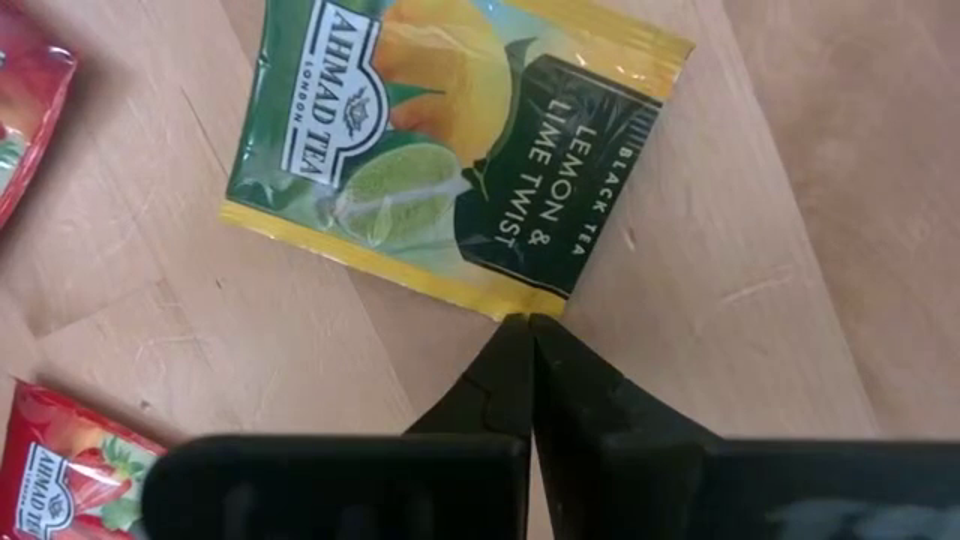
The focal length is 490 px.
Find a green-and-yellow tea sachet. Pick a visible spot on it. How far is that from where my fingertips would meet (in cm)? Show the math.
Where the fingertips would meet: at (525, 350), depth ≈ 10.9 cm
Green-and-yellow tea sachet: at (452, 114), depth ≈ 8.6 cm
Ahead = object depth − fingertip depth = 8.6 − 10.9 = -2.3 cm
Right of the fingertips ≈ -1.5 cm
Down from the fingertips ≈ -4.6 cm
Distance = √(ahead² + right² + down²) = √((-2.3)² + (-1.5)² + (-4.6)²) = 5.4 cm
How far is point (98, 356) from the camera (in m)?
0.122
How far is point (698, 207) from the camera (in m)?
0.094
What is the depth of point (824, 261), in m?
0.092
